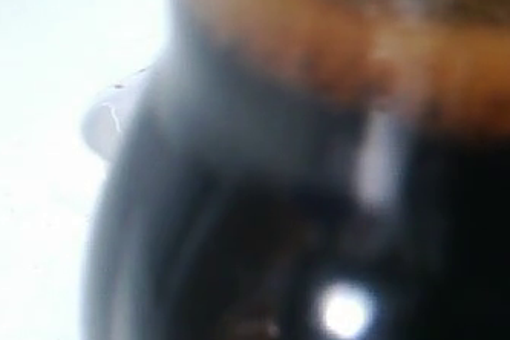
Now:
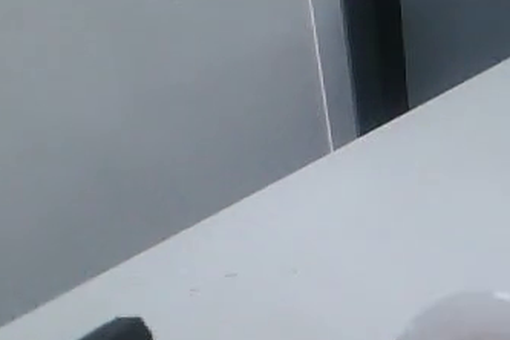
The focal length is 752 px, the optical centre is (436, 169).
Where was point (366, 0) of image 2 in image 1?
out of view
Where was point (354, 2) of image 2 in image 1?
out of view
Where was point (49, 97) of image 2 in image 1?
out of view
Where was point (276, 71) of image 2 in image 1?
out of view
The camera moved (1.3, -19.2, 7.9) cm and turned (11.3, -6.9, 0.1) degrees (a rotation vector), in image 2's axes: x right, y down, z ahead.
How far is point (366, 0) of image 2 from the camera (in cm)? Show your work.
In image 1: out of view, so can't triangulate
Depth by eye ≈ 101.5 cm
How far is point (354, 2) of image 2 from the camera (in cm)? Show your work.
In image 1: out of view, so can't triangulate
Depth by eye ≈ 100.6 cm
